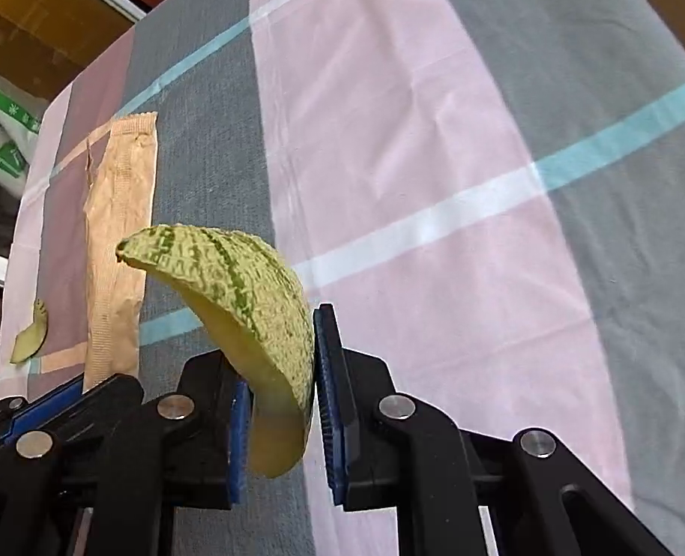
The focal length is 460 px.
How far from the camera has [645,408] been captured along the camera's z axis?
0.137 meters

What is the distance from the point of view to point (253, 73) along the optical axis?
283mm

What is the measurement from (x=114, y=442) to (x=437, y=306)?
143 mm

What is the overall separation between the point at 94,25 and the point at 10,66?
0.289 meters

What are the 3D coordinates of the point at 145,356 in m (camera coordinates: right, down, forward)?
(-0.120, 0.052, 0.266)

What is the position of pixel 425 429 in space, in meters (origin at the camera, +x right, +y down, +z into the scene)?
(0.015, 0.028, 0.080)

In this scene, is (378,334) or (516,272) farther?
(378,334)

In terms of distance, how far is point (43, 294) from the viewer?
1.166ft

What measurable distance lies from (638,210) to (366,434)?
14.1 centimetres

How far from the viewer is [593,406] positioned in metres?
0.147

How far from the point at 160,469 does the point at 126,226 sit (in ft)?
0.405

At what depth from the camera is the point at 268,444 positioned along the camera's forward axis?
114 mm

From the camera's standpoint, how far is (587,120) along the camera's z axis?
17.0 cm

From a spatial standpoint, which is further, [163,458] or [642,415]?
[642,415]

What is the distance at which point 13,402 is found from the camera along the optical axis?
15.2cm

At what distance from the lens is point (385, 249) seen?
0.674ft

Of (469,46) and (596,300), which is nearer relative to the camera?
(596,300)

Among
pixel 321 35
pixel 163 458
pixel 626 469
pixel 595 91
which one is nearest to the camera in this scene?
pixel 163 458

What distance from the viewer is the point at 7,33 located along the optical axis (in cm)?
73.0

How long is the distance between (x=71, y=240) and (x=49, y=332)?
83 millimetres

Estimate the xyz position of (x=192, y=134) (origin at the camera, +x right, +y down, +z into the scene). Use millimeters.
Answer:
(-104, -99, 298)

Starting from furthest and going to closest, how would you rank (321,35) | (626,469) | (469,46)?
(321,35) > (469,46) > (626,469)

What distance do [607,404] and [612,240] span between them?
0.061 metres
